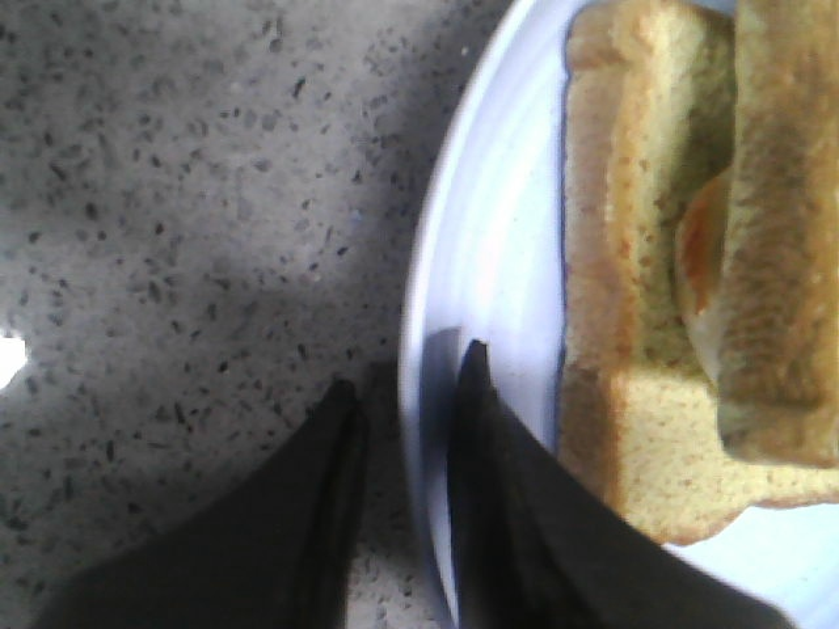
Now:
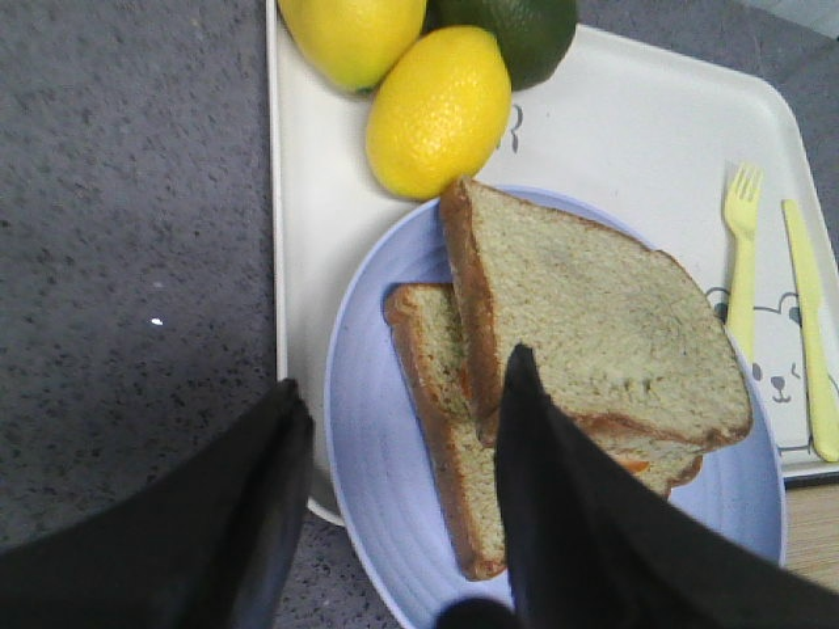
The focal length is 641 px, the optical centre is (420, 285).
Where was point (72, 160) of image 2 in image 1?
out of view
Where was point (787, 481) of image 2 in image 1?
out of view
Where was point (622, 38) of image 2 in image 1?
out of view
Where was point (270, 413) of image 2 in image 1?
on the gripper
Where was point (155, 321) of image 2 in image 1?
out of view
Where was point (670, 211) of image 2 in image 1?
out of view
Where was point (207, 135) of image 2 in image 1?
out of view
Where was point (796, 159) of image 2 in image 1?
out of view
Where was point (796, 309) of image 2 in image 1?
out of view
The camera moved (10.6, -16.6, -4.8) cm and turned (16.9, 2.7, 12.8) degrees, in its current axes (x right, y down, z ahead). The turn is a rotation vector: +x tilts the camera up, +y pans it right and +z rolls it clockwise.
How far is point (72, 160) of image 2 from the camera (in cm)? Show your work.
Match in image 1: out of view, so can't triangulate
Depth ≈ 25.3 cm
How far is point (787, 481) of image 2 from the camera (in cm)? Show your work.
Match in image 1: out of view, so can't triangulate
Depth ≈ 36.3 cm
